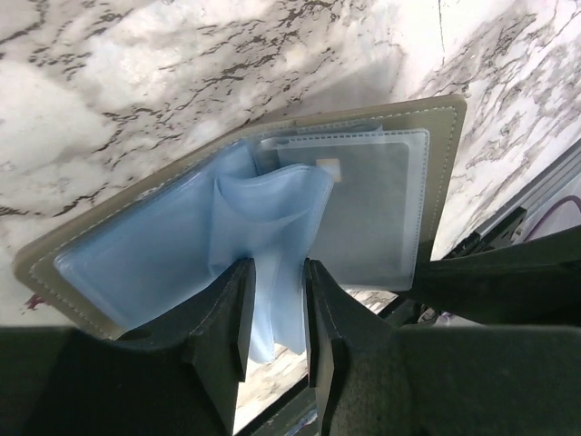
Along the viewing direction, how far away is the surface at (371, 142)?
Close to 0.123 m.

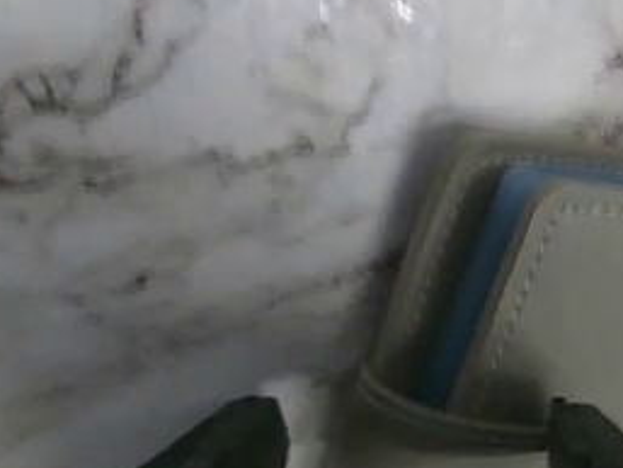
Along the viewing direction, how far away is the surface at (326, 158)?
Close to 0.135 m.

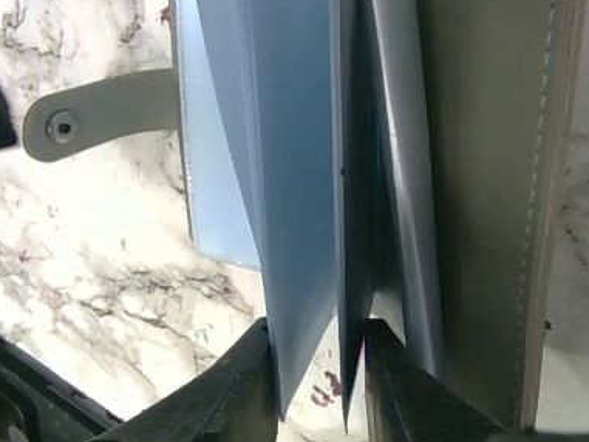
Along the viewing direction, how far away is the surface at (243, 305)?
Close to 0.230 m.

